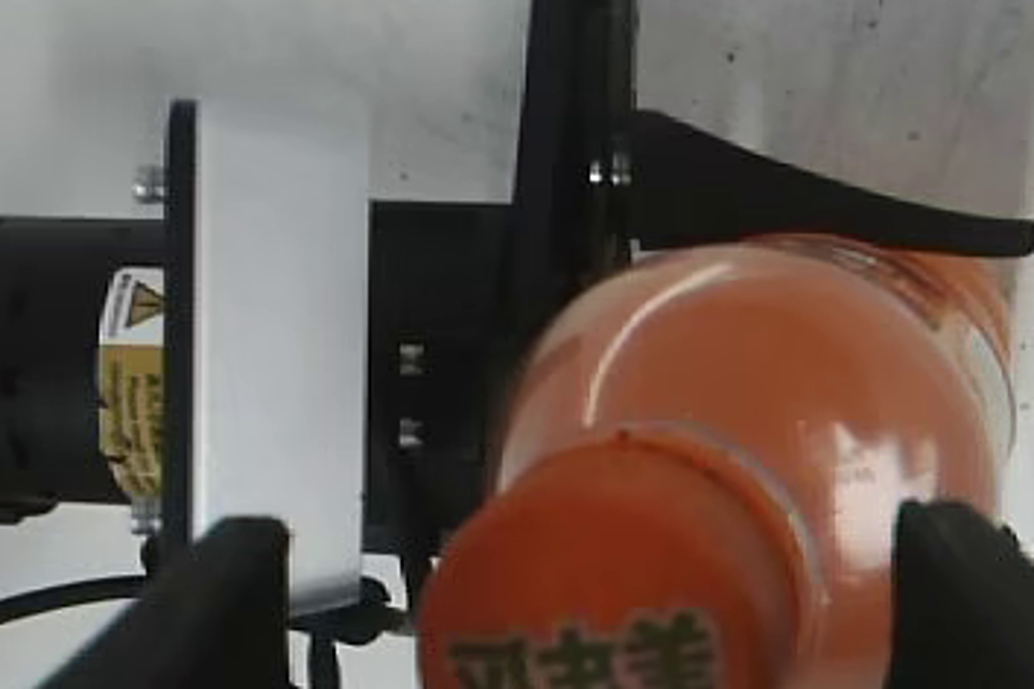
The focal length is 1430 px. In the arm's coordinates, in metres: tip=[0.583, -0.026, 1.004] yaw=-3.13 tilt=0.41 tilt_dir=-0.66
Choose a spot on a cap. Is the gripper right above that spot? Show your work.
Cap: pixel (606, 675)
Spot straight below the gripper: (592, 620)
Gap right in the picture ≈ 0.004 m
Gap up in the picture ≈ 0.000 m
Picture right, in the arm's axes = (cos(yaw), sin(yaw)) = (cos(-3.13), sin(-3.13)) = (-1.000, -0.012)
Picture up, in the arm's axes = (-sin(yaw), cos(yaw)) = (0.012, -1.000)
Move = gap right × picture right + gap up × picture up = 0.004 × (-1.000, -0.012) + 0.000 × (0.012, -1.000) = (-0.004, 0.000) m
New position = tip + move = (0.583, -0.026) + (-0.004, 0.000) = (0.579, -0.026) m
Length of the move = √((-0.004)² + 0.000²) = 0.004 m
Lined up (within 0.02 m)? 0.004 < 0.02, so yes
